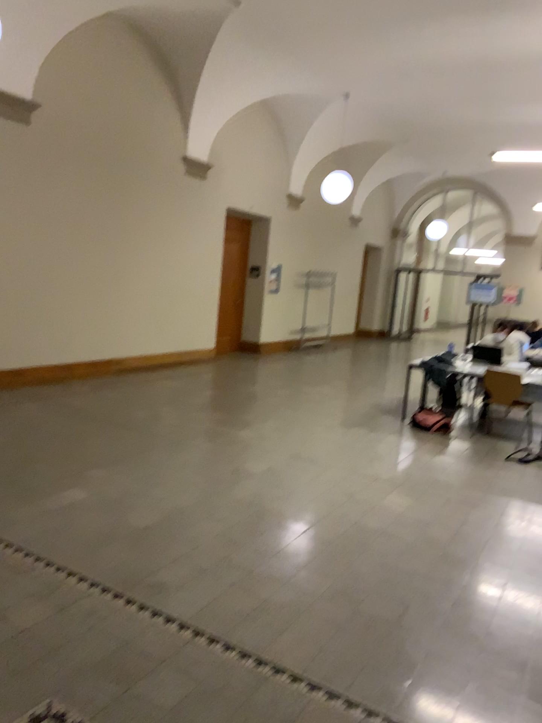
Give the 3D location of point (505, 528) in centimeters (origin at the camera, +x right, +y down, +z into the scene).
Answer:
(159, 118, 406)

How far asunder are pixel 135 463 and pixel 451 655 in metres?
2.70

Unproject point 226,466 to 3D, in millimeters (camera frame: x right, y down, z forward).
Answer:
(-343, 874, 4664)

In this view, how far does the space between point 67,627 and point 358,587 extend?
144 cm

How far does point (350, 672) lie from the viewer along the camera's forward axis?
2.45 m

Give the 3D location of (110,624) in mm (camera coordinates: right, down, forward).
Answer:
(-693, 1172, 2598)

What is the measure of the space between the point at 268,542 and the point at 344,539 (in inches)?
19.1

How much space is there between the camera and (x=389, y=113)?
194 inches

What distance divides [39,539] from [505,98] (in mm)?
3891

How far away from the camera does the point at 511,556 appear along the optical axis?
3.65m

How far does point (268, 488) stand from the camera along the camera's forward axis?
170 inches

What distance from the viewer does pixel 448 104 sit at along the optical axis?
14.1ft

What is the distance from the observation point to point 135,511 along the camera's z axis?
3.74m

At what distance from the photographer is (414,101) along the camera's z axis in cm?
445

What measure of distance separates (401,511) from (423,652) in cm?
158

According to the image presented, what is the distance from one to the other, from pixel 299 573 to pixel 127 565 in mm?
904

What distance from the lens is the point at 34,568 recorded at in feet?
9.83

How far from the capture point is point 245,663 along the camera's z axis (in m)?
2.45
